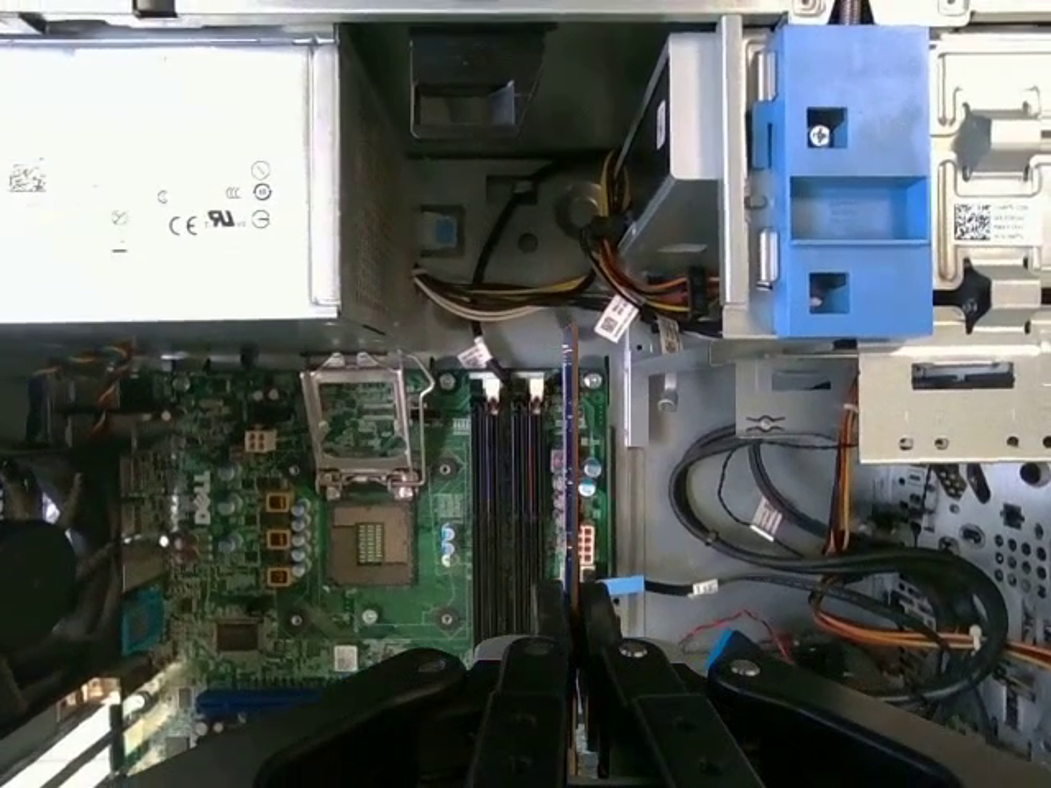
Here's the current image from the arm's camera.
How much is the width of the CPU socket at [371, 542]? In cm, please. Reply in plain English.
It measures about 4.1 centimeters.
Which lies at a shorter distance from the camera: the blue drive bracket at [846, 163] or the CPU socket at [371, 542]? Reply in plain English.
The blue drive bracket is the nearer one.
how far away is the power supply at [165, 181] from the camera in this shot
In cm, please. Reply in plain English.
Somewhere near 17.7 centimeters.
